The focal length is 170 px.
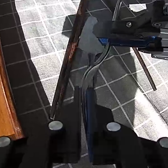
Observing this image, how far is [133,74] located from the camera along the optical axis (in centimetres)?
22.4

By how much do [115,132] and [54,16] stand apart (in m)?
0.221

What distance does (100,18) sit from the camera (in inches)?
10.46

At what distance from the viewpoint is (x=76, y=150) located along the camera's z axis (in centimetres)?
7.5

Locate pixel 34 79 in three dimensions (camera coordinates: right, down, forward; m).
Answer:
(-0.057, -0.004, 0.197)

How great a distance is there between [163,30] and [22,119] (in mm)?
159

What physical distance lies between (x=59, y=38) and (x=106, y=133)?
0.178 meters

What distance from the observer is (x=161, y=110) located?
0.204 metres

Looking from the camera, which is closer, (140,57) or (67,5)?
(140,57)

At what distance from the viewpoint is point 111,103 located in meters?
0.199

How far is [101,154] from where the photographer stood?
75 mm

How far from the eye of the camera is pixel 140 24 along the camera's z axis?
0.134 metres

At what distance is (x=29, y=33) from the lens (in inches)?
8.90

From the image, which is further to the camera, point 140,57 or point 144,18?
point 140,57

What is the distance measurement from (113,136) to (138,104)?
134mm

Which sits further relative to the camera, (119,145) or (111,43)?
(111,43)

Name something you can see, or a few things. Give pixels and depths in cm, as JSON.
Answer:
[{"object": "counter", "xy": [34, 19], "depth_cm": 24.1}]

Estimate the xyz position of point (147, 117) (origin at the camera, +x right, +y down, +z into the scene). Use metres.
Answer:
(0.076, 0.043, 0.196)
